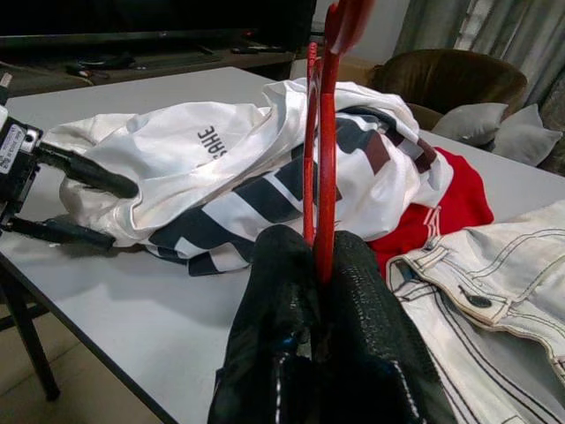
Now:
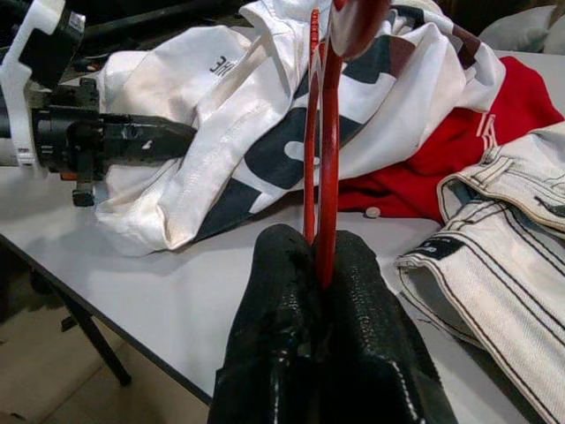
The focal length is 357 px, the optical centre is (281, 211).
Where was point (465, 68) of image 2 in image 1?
[421, 172]
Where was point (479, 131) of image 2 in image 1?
[426, 220]
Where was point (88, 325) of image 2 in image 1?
[27, 328]
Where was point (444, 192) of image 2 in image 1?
[392, 268]
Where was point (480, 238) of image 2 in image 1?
[412, 314]
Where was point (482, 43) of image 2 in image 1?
[438, 156]
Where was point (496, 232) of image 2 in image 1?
[425, 311]
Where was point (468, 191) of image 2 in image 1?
[410, 270]
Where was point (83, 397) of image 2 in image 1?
[0, 410]
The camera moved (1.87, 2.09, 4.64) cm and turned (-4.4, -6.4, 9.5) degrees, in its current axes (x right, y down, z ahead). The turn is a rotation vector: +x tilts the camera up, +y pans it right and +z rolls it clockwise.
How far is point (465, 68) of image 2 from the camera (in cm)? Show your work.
Match in image 1: (421, 172)
Lens distortion: small
Corrected for the turn = (421, 172) rotated by (4.4, 6.4, -9.5) degrees = (460, 114)
Shift in y = 114 - 68 = 46 px
Pixels from centre = 114 - 211 = -97 px
Depth = (focal length * move down - pixels from centre * move ahead) / shift = (357 * 2.09 - (-97) * 4.64) / 46 = (746.13 - (-450.08)) / 46 = 1196.21 / 46 = 26.0 cm
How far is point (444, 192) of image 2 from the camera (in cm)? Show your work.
Match in image 1: (392, 268)
Lens distortion: small
Corrected for the turn = (392, 268) rotated by (4.4, 6.4, -9.5) degrees = (442, 219)
Shift in y = 219 - 192 = 27 px
Pixels from centre = 219 - 211 = 8 px
Depth = (focal length * move down - pixels from centre * move ahead) / shift = (357 * 2.09 - 8 * 4.64) / 27 = (746.13 - 37.12) / 27 = 709.01 / 27 = 26.3 cm
